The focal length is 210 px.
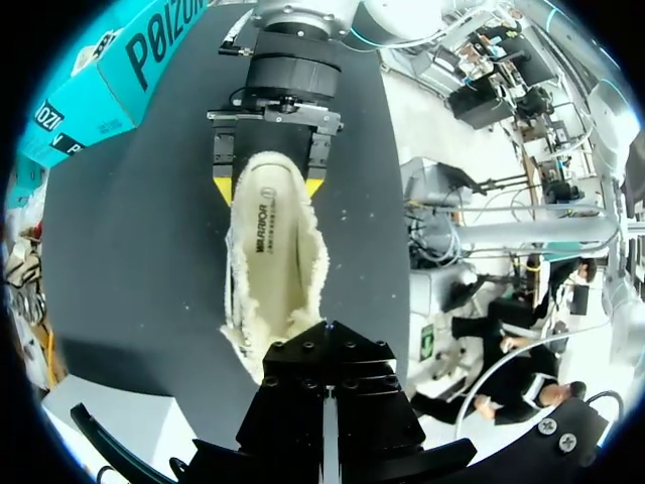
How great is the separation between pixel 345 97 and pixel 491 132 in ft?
10.332

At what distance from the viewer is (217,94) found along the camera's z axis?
0.212 metres

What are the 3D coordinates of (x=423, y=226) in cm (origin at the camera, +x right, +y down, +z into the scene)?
(49.1, -10.9, 101.6)

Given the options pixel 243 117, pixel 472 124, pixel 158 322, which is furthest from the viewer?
pixel 472 124

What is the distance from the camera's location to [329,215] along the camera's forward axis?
0.274 metres

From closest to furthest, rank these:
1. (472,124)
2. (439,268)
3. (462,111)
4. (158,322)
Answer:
(158,322)
(439,268)
(462,111)
(472,124)

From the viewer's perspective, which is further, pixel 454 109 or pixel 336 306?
pixel 454 109

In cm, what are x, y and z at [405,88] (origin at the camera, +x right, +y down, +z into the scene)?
(65.2, -134.1, 133.6)

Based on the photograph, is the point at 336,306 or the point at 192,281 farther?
the point at 336,306

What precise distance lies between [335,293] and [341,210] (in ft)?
0.363

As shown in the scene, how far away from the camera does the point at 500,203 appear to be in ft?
5.449

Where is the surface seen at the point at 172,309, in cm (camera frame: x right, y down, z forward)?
(-18.5, 7.3, 19.7)

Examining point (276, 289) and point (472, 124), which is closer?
point (276, 289)

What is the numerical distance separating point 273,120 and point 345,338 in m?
0.184

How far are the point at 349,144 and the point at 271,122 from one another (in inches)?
4.61

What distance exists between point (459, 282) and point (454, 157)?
1.202 metres

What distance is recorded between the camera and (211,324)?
0.215 meters

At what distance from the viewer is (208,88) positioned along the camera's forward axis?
0.673ft

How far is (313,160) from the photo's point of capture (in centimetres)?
21.4

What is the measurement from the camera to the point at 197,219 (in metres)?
0.212

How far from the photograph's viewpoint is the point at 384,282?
0.307 m

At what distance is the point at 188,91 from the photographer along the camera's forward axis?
0.635 ft

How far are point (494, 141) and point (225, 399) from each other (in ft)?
11.450
